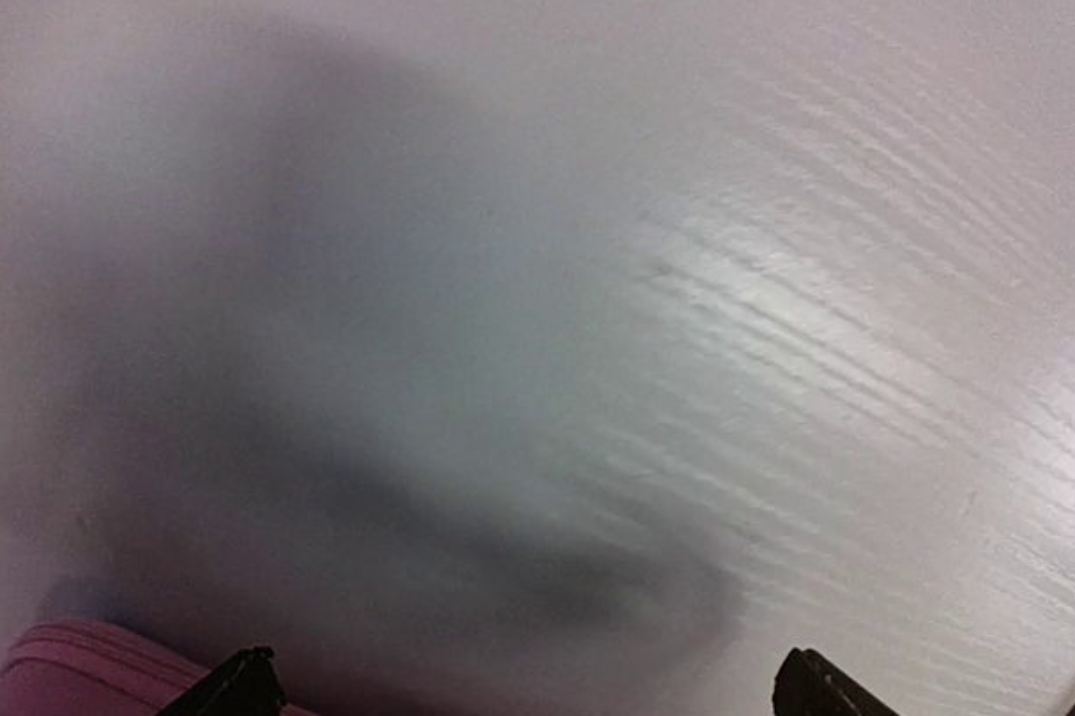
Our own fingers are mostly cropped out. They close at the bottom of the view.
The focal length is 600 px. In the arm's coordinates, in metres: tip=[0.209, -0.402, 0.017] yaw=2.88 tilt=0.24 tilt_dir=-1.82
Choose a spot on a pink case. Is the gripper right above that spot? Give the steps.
Pink case: at (106, 693)
Going straight down, the gripper lands at: (535, 630)
Offset right in the image ≈ -0.099 m
Offset up in the image ≈ -0.021 m
Image right, in the arm's axes = (cos(yaw), sin(yaw)) = (cos(2.88), sin(2.88)) = (-0.966, 0.259)
Image up, in the arm's axes = (-sin(yaw), cos(yaw)) = (-0.259, -0.966)
Move = offset right × image right + offset up × image up = -0.099 × (-0.966, 0.259) + (-0.021) × (-0.259, -0.966) = (0.101, -0.005) m
Goal = tip + move = (0.209, -0.402) + (0.101, -0.005) = (0.310, -0.407) m
Length of the move = √(0.101² + (-0.005)²) = 0.101 m
Lined up (within 0.02 m)? 0.101 ≥ 0.02, so no
